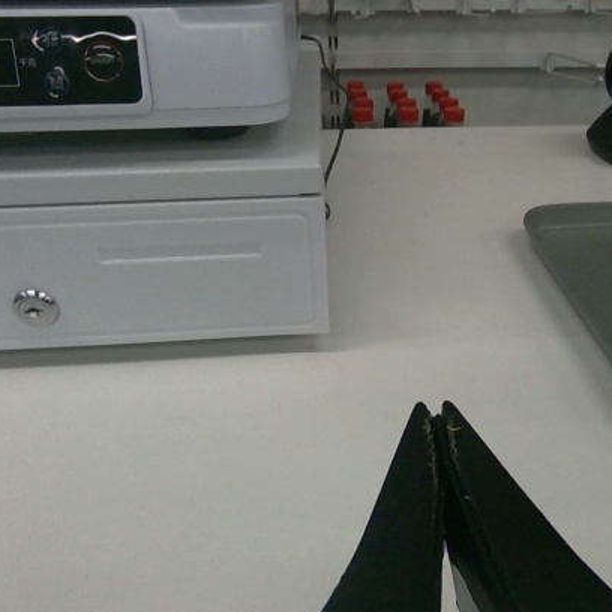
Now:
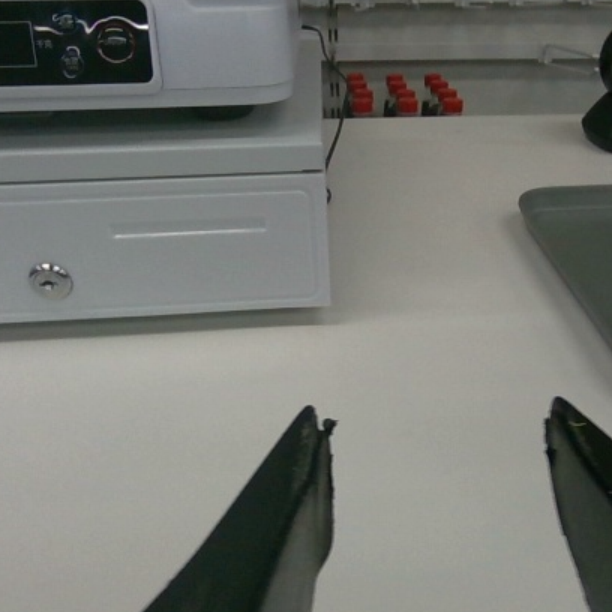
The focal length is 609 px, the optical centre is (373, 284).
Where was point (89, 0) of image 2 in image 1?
[74, 17]
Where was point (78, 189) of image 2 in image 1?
[65, 213]
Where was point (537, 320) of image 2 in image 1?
[545, 346]
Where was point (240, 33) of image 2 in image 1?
[235, 51]
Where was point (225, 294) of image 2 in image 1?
[219, 321]
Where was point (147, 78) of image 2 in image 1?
[136, 98]
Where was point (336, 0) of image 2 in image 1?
[336, 7]
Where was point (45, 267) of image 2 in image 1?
[30, 294]
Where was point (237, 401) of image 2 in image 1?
[231, 436]
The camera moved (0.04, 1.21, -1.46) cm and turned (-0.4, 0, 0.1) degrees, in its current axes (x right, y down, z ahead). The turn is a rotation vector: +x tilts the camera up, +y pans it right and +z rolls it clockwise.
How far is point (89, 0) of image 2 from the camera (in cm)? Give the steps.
Same point in image 1: (74, 17)
Lens distortion: small
With the camera's turn undone = (74, 17) rotated by (0.4, 0, -0.1) degrees = (73, 12)
Disparity in x = 73 - 89 = -16 px
Pixels from centre = 73 - 373 = -300 px
Depth = (focal length × move right - pixels from centre × move ahead) / disparity = (609 × 0.04 - (-300) × (-1.46)) / (-16) = (24.36 - 438) / (-16) = -413.64 / (-16) = 25.9 cm
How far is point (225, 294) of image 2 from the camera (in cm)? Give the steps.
Same point in image 1: (219, 321)
Lens distortion: small
With the camera's turn undone = (219, 321) rotated by (0.4, 0, -0.1) degrees = (219, 317)
Disparity in y = 317 - 294 = 23 px
Pixels from centre = 317 - 284 = 33 px
Depth = (focal length × move down - pixels from centre × move ahead) / disparity = (609 × 1.21 - 33 × (-1.46)) / 23 = (736.89 - (-48.18)) / 23 = 785.07 / 23 = 34.1 cm
